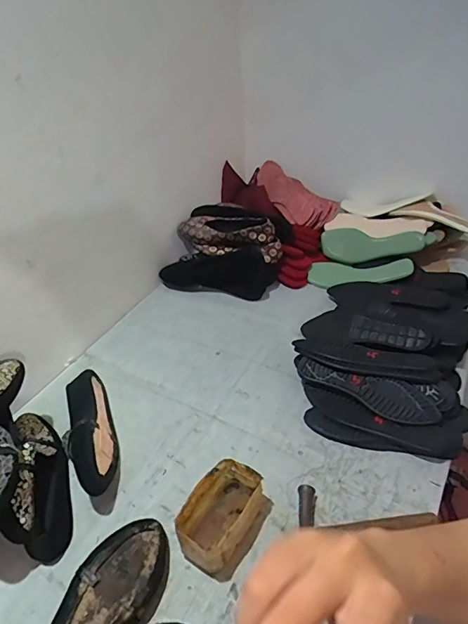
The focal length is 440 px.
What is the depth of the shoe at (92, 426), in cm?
71.7
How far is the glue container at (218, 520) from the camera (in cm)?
60.1
